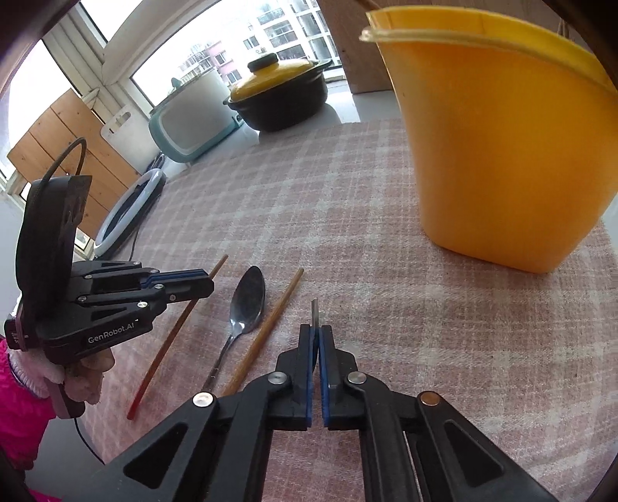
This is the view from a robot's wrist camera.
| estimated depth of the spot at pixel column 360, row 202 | 192 mm |
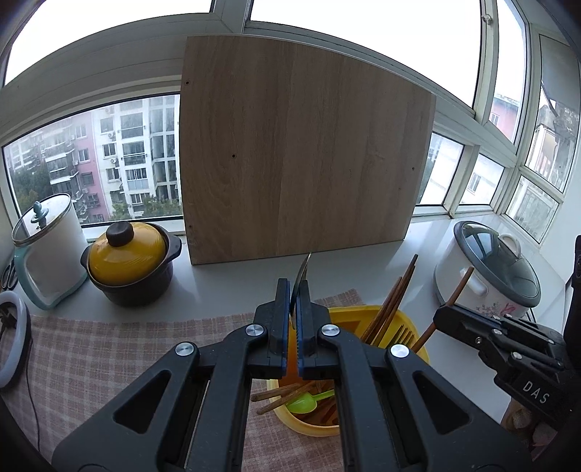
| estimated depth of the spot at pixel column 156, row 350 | 248 mm |
